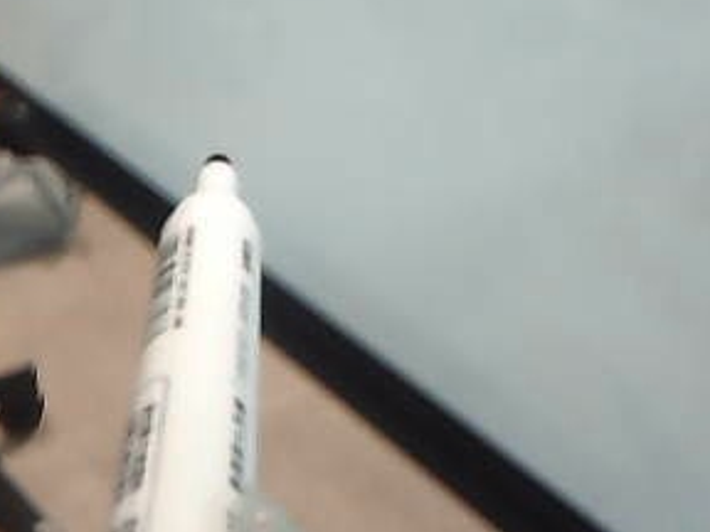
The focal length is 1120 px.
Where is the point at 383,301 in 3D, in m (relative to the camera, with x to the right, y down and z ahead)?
(0.013, 0.017, 0.535)

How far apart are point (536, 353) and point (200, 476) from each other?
0.369 m

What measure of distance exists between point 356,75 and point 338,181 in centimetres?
5.4

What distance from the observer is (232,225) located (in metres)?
0.162

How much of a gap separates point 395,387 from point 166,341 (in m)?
0.396

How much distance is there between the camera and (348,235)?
54.2 cm

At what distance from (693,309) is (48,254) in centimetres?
153.8

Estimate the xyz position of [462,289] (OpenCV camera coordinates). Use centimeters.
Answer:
(4.6, 1.0, 49.7)

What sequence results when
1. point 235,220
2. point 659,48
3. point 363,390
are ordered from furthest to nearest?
point 363,390 > point 659,48 > point 235,220

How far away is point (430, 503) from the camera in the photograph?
4.799ft

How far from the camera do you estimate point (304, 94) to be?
543 mm

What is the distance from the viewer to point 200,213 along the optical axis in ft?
0.530

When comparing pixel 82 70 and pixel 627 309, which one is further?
pixel 82 70

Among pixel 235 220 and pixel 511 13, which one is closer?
pixel 235 220

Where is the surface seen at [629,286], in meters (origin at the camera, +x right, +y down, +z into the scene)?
(0.102, 0.007, 0.435)

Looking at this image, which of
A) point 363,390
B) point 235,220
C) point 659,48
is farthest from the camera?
point 363,390

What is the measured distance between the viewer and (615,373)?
0.449 m

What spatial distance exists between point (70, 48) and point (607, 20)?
393 mm

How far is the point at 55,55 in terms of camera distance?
0.707 m

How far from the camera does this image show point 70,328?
165.7 centimetres

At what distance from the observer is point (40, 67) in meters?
0.726

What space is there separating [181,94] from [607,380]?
28.9 centimetres

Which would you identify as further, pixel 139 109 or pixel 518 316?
pixel 139 109
